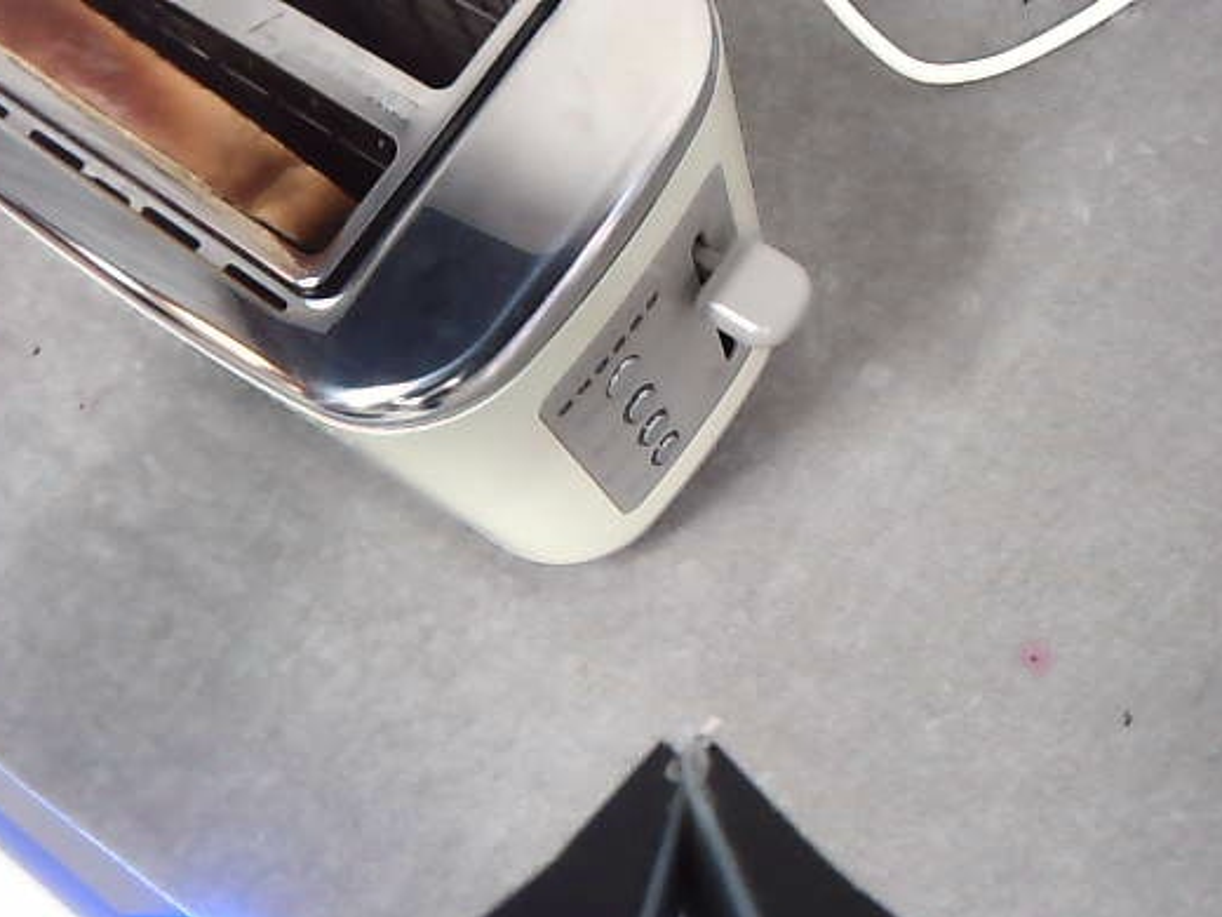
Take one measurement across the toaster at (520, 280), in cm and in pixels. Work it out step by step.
True size ≈ 18.5 cm
Endpoints: (102, 280), (807, 280)
Size in pixels = 807 - 102 = 705 px
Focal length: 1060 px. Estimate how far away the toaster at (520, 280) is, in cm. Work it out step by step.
Depth = focal length × true size / size in pixels = 1060 × 18.5 / 705 = 27.8 cm
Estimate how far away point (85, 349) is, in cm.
48.3
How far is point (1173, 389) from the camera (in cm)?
40.1
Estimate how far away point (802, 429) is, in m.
0.422
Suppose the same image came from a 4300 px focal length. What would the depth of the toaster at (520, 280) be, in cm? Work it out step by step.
Depth = focal length × true size / size in pixels = 4300 × 18.5 / 705 = 112.8 cm
